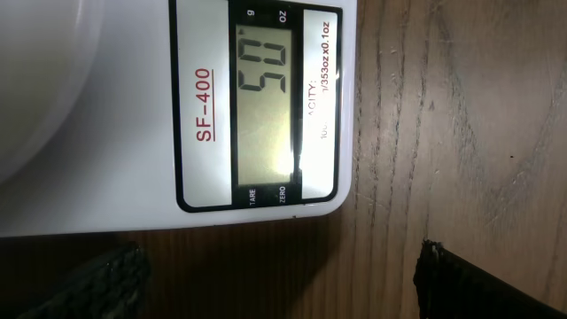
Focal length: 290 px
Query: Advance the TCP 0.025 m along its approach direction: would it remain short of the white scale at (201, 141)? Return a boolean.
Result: false
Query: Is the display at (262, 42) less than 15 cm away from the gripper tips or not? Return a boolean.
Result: true
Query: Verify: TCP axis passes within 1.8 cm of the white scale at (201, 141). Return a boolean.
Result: false
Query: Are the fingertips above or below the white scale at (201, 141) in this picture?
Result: below
